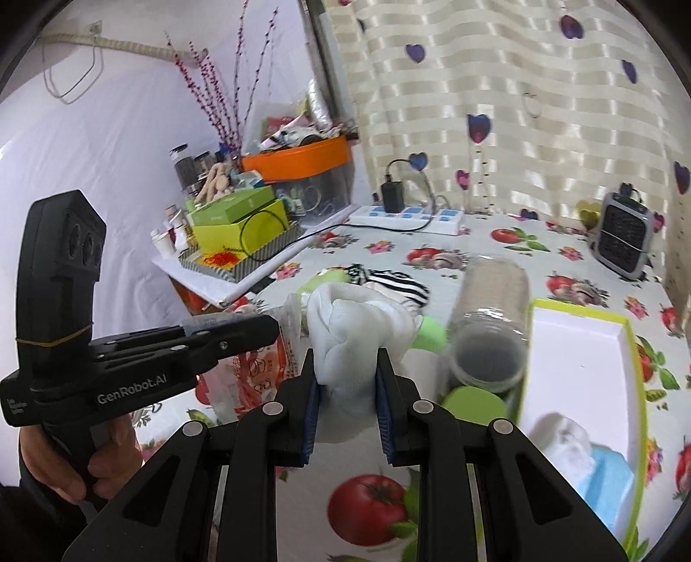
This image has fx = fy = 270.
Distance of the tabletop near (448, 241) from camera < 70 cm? Yep.
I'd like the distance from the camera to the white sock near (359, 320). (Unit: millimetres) 105 mm.
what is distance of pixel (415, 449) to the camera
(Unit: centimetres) 6.3 cm.
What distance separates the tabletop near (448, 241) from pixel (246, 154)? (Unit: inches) 23.1 in.
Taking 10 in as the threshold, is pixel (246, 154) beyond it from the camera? Yep.
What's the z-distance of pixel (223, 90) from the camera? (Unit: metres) 0.699 m.
